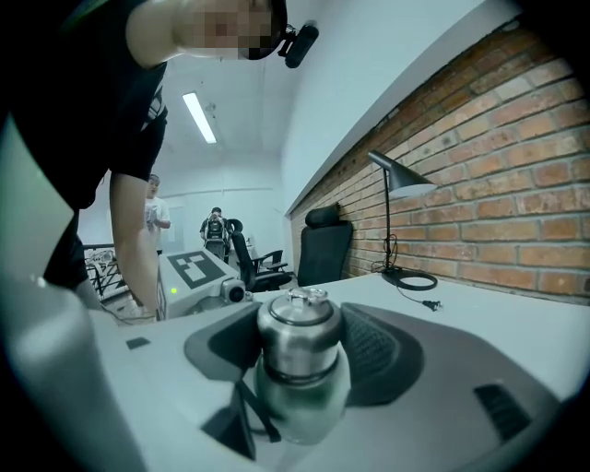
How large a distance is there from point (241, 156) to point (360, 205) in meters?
3.44

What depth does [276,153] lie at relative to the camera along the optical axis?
3.38 metres

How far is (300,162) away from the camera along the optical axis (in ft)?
5.01

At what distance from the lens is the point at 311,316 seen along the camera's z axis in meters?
0.09

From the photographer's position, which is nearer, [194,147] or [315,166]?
[315,166]

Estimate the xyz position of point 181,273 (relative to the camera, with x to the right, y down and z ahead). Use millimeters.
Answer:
(-116, 40, 110)

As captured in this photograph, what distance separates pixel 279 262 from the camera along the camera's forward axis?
2797 mm

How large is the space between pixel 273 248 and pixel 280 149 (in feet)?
8.31

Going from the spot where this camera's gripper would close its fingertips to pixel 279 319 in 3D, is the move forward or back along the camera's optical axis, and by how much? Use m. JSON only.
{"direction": "back", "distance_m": 0.021}

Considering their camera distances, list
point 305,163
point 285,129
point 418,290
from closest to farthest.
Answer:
point 418,290, point 305,163, point 285,129

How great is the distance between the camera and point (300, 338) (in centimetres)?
7.7

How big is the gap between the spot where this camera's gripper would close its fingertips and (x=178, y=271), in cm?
11.3

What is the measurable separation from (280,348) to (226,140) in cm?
373.4

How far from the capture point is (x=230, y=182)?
3.03m

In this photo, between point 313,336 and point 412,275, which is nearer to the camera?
point 313,336

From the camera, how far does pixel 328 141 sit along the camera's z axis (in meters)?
0.81

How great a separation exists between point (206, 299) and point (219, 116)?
10.291ft

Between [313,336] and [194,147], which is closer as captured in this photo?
[313,336]

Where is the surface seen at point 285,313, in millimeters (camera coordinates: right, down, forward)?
(-10, 56, 88)

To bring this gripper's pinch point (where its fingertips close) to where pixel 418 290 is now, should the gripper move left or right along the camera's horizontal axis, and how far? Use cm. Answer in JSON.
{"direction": "right", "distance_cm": 34.4}

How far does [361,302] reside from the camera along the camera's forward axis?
0.31 meters

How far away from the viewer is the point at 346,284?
0.44m

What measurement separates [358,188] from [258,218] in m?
2.77

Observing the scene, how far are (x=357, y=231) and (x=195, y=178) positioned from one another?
3656 mm

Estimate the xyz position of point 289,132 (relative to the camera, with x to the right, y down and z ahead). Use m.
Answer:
(-0.151, -1.636, 1.974)

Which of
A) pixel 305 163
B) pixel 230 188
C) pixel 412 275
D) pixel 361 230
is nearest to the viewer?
pixel 412 275

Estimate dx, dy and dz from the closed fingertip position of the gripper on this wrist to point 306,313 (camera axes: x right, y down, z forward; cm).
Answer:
(1.2, 0.3, -1.9)
